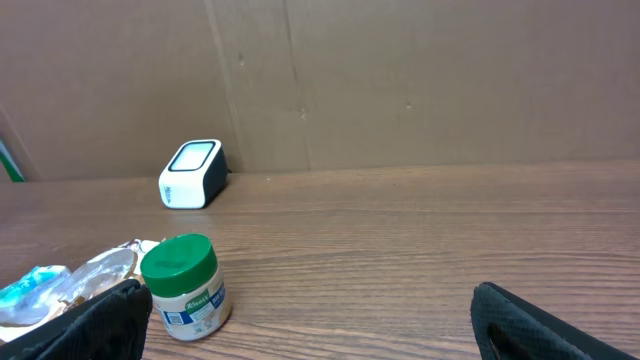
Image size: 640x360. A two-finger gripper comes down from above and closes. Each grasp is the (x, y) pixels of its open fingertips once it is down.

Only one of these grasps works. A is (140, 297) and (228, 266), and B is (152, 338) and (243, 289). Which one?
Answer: A

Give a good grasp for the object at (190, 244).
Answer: [[138, 299], [227, 260]]

